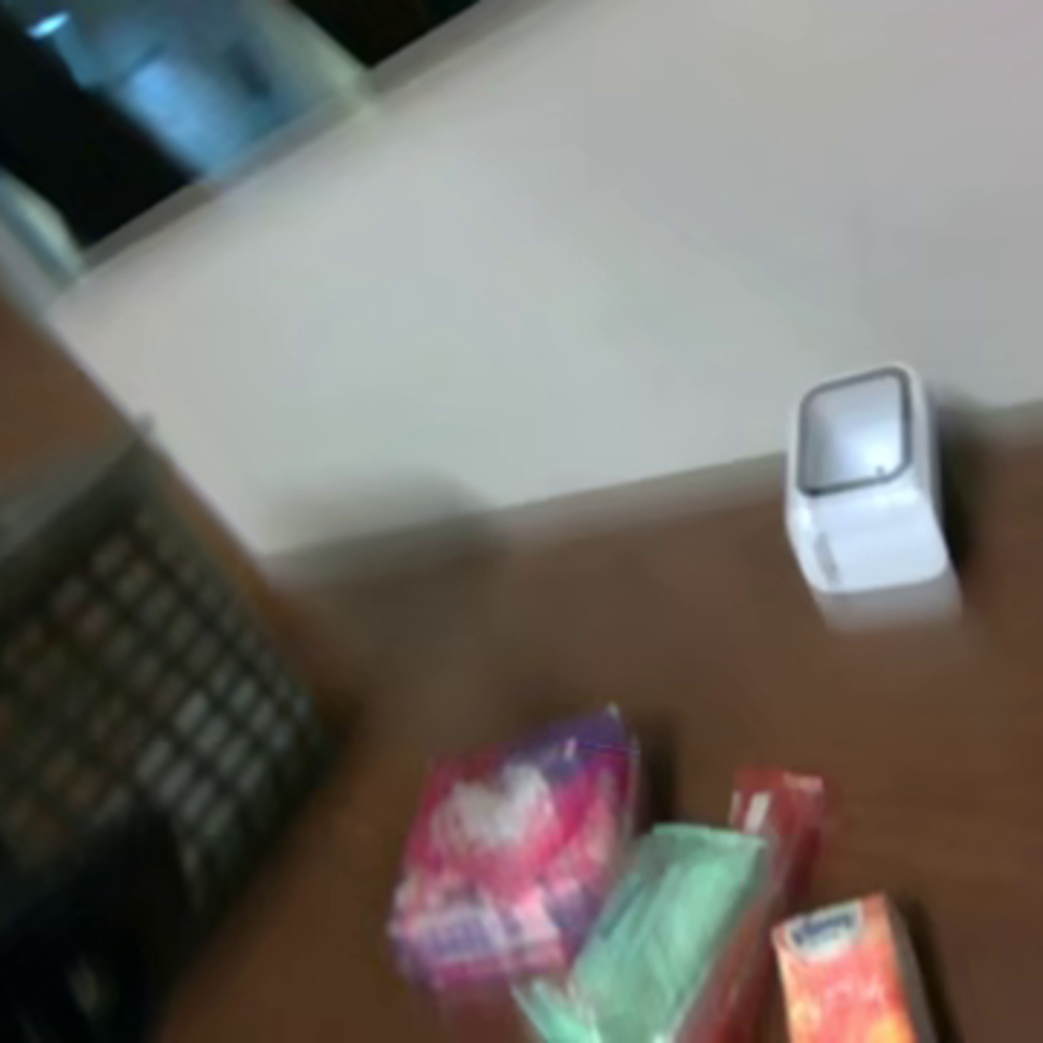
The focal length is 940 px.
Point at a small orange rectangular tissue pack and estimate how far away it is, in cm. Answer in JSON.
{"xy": [844, 945], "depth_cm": 37.8}
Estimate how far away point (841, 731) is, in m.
0.502
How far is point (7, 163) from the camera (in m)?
0.888
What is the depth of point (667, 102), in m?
0.584
